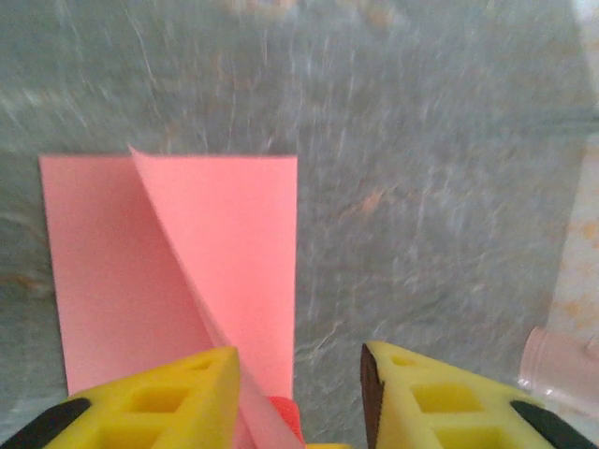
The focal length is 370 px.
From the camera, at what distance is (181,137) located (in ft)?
0.430

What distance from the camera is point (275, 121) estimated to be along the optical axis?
0.159 meters

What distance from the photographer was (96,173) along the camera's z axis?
4.48 inches

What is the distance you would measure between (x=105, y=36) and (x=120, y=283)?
0.078 metres

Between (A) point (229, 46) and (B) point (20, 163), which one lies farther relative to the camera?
(A) point (229, 46)

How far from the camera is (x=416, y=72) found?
0.229 meters

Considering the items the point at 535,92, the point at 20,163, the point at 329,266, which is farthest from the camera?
the point at 535,92

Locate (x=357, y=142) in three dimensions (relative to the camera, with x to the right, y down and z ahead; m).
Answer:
(0.033, -0.045, 0.198)

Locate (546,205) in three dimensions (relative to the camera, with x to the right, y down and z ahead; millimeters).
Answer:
(338, -27, 490)

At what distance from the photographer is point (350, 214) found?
0.667 feet

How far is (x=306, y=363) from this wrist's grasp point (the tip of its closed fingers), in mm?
109

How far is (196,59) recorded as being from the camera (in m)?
0.131

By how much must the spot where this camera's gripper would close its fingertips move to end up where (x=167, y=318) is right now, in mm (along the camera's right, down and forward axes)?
(-49, 0, 43)

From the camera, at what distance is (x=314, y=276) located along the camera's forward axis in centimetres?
19.0

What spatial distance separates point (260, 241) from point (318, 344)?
0.245 ft

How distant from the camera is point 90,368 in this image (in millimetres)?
120

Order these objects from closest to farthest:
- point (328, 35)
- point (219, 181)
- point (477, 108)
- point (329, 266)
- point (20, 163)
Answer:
point (20, 163), point (219, 181), point (328, 35), point (329, 266), point (477, 108)

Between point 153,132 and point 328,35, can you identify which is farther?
point 328,35

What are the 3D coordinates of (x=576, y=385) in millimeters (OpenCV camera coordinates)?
(364, 208, 473)

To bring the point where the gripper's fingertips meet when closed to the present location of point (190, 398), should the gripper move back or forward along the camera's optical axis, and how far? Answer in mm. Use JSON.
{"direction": "back", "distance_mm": 28}

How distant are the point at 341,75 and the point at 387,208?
3.34 inches

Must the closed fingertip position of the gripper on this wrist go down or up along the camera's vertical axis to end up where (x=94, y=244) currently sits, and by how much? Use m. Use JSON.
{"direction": "up", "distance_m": 0.029}

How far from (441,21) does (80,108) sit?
23.0 centimetres

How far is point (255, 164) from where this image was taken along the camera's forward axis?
0.508 feet

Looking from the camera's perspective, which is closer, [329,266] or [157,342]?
[157,342]

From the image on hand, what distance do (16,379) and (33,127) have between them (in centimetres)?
7.3
